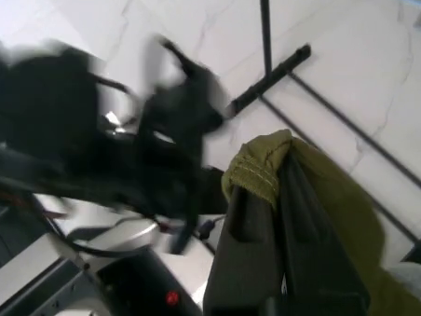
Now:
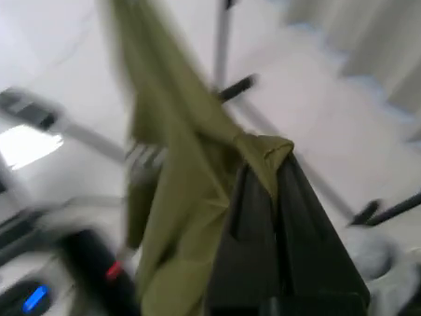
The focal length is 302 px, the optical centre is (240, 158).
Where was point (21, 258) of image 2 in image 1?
[68, 308]
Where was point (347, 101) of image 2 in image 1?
out of view
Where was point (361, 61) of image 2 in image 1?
out of view
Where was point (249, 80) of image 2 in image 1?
[301, 53]
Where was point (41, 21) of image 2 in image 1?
[83, 25]
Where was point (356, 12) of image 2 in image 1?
out of view
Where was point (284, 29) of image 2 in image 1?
out of view
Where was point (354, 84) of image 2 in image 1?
out of view
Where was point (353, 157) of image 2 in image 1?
out of view
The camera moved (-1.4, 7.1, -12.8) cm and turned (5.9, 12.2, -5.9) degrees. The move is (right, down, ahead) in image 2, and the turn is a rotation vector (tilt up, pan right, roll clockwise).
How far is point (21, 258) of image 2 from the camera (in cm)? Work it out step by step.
Same point in image 1: (68, 308)
Lens distortion: too large to triangulate
Estimated depth ≈ 48.4 cm
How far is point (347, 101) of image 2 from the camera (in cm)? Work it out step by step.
Same point in image 1: out of view, so can't triangulate
Estimated depth ≈ 134.6 cm
